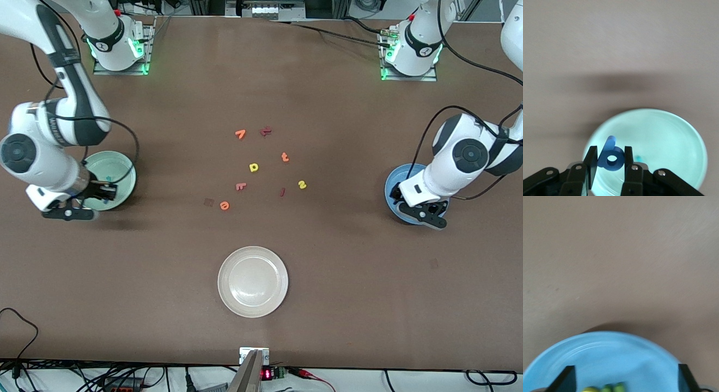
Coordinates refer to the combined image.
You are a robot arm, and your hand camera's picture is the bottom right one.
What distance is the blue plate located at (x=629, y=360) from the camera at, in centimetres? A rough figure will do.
20

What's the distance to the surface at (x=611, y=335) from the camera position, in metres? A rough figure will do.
0.19

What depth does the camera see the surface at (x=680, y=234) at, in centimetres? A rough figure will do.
19

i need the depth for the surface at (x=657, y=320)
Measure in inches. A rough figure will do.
8

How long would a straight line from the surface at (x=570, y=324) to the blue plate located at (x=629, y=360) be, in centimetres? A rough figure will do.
8

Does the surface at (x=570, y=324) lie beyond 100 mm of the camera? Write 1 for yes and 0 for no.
1

